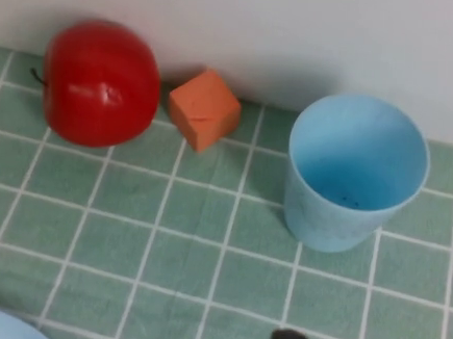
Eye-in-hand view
On a centred gripper, which side is a bumper pad against the cup at (358, 153) least needed, right or left? -> left
Would rotating the camera to the left push the cup at (358, 153) further from the centre of view? -> yes
